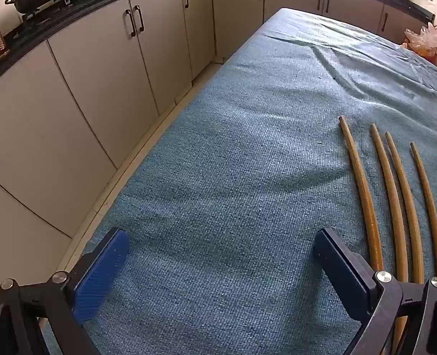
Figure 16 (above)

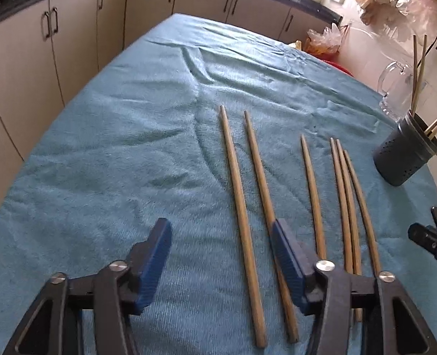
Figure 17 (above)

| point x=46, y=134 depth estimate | 165 millimetres |
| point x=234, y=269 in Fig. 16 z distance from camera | 104 millimetres |
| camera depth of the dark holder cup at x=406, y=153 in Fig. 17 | 226 millimetres |
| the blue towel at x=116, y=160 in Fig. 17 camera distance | 175 millimetres |
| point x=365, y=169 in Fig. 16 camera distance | 134 millimetres |
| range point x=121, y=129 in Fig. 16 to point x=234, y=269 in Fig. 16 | 953 millimetres |
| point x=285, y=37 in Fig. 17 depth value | 1191 millimetres |
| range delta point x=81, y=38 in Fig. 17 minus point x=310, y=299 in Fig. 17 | 750 millimetres |
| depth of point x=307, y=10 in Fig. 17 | 1011 millimetres |
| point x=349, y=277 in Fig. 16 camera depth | 71 millimetres |
